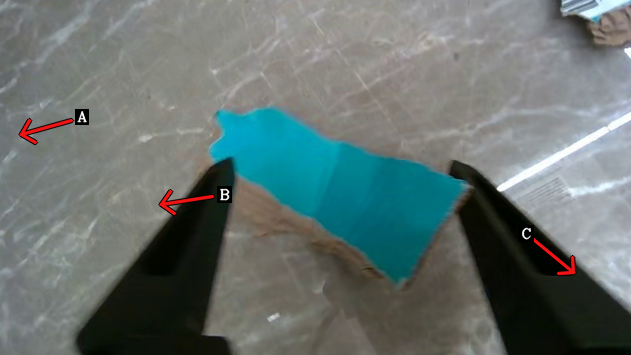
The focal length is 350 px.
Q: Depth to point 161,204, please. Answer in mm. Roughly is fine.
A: 174 mm
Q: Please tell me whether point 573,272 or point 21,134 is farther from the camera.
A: point 21,134
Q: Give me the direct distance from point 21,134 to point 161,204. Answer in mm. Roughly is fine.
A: 112 mm
